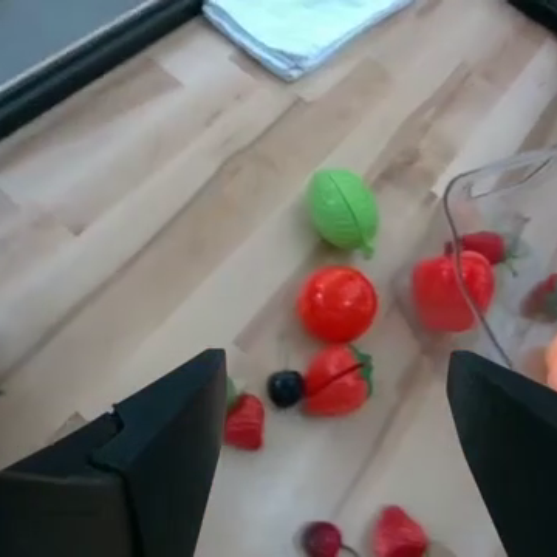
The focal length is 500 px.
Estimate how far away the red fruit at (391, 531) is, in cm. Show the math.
True span ≈ 3.0 cm
Opposite edges: (373, 531), (424, 531)
Span in the image = 424 - 373 = 51 px
Distance = focal length · true span / span in the image = 500 · 3.0 / 51 = 29.4 cm
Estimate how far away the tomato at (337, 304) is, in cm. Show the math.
True span ≈ 5.3 cm
Opposite edges: (297, 304), (376, 304)
Span in the image = 376 - 297 = 79 px
Distance = focal length · true span / span in the image = 500 · 5.3 / 79 = 33.5 cm
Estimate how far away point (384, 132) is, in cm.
45.9
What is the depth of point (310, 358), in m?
0.35
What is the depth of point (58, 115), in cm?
38.7
